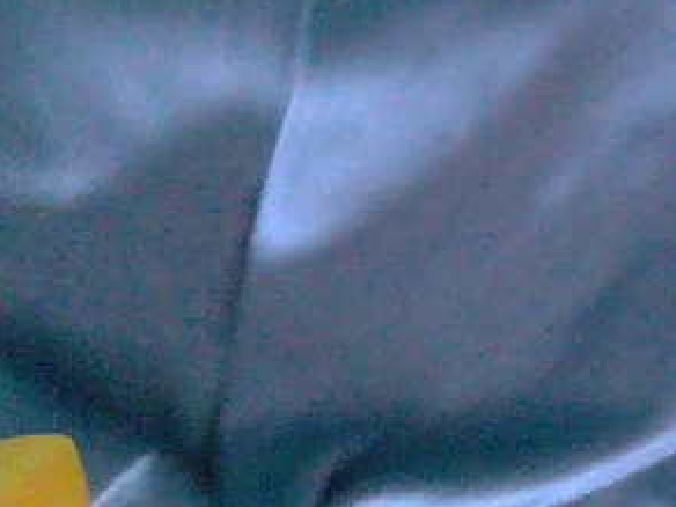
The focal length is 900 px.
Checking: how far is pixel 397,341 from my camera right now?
That's 19.8 cm.
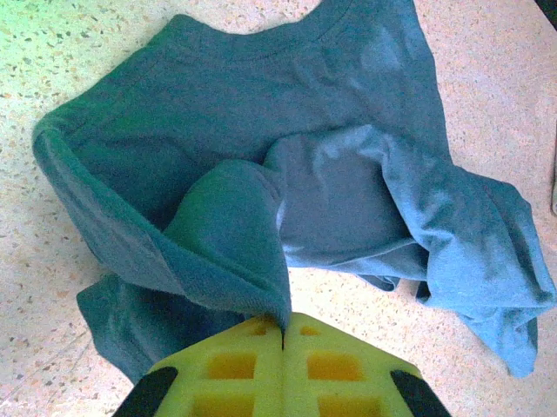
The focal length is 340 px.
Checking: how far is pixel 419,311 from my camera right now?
That's 34.0 cm.
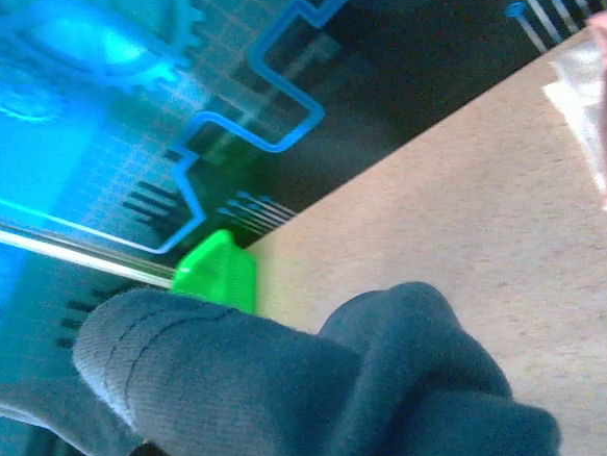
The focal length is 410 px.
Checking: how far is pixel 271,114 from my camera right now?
That's 62.7 cm.
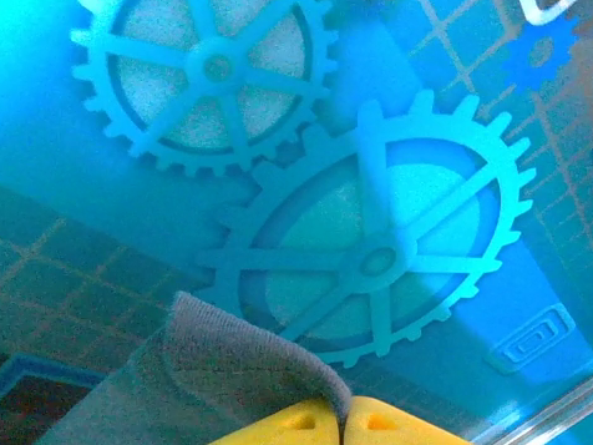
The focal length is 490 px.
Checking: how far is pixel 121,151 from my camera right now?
That's 25.3 cm.
